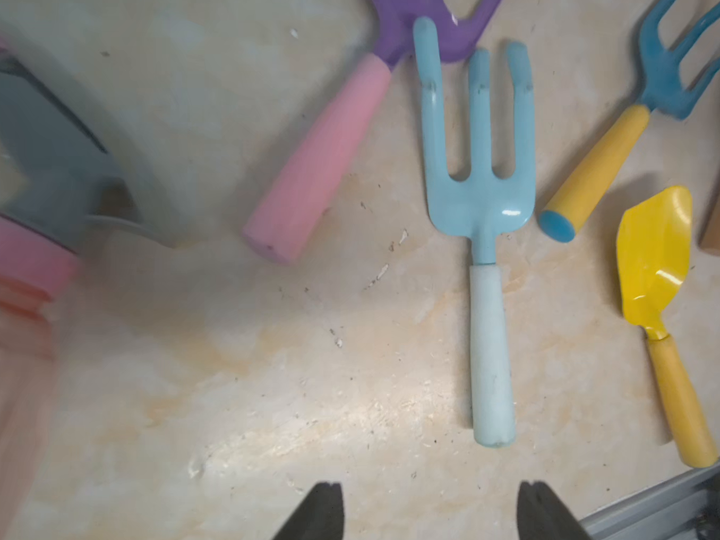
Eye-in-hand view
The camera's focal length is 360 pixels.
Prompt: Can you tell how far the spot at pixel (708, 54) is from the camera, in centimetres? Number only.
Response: 24

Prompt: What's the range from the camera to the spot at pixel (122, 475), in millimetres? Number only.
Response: 176

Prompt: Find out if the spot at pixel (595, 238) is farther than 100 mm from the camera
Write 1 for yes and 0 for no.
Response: 1

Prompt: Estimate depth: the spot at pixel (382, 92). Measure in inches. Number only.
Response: 7

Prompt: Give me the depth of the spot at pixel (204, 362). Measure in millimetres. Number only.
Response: 180

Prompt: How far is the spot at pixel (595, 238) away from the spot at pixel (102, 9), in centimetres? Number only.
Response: 28

